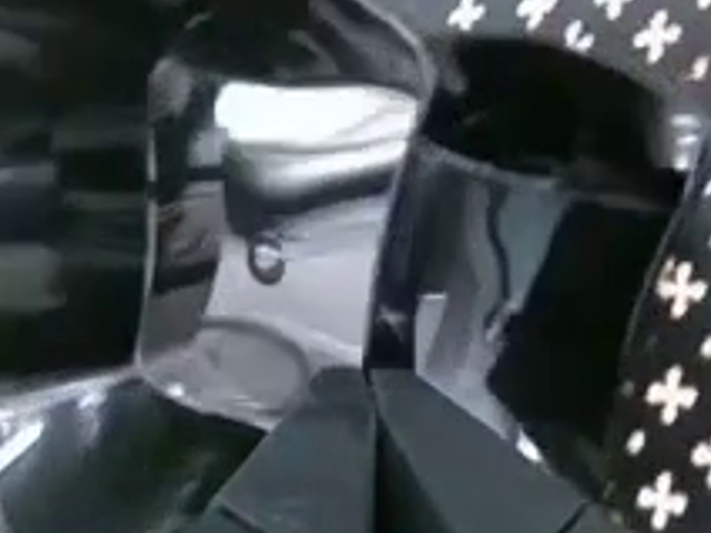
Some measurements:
Tell me how far it is between the spot at pixel [51, 487] and the spot at pixel [135, 407]. Answer in cm. Answer in JSON.
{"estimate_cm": 1.4}

Along the viewing direction, how far away is the spot at pixel [51, 487]? Answer in cm. Answer in JSON.
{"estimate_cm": 13.1}

How far away from the viewer does the spot at pixel [219, 437] sit? Answer in cm. Answer in JSON.
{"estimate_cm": 13.3}

The spot at pixel [135, 407] is how far from the camera? Answer in cm. Answer in JSON.
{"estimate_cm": 13.7}

Estimate the real-world distance between the spot at pixel [340, 192] and the spot at pixel [588, 122]. Answer in cm. Answer in JSON.
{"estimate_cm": 3.5}

What's the depth to the spot at pixel [340, 192]? Answer in cm. Answer in JSON.
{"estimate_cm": 13.2}

